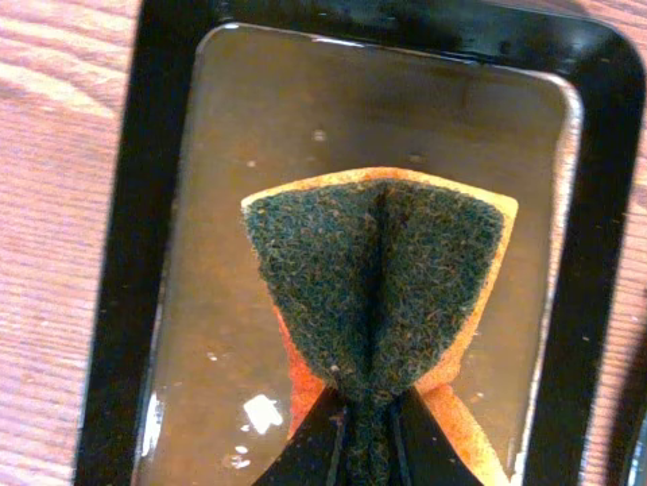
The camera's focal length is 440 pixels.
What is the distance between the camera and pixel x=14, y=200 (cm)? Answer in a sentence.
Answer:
The distance from the camera to pixel x=14, y=200 is 21.0 cm.
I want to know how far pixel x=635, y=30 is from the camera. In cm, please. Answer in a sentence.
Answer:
Looking through the camera, pixel x=635, y=30 is about 18.4 cm away.
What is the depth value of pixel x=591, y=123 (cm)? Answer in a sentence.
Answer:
Pixel x=591, y=123 is at a depth of 17.7 cm.
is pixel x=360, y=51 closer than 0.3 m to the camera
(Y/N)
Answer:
Y.
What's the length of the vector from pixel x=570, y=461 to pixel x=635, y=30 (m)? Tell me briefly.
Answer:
Straight-line distance, pixel x=570, y=461 to pixel x=635, y=30: 0.189 m.
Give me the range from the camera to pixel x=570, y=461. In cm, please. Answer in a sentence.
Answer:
In this image, the depth of pixel x=570, y=461 is roughly 15.9 cm.
